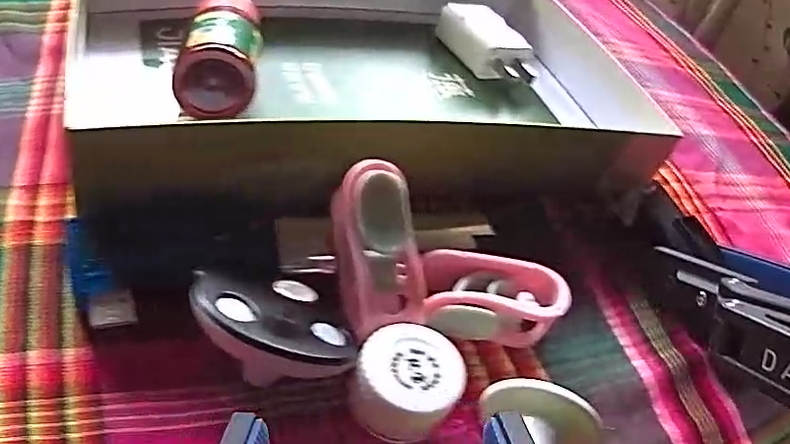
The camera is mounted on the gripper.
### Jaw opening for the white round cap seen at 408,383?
2.7 cm

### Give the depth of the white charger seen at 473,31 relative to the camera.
Roughly 27.5 cm.

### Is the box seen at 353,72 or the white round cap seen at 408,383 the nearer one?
the white round cap

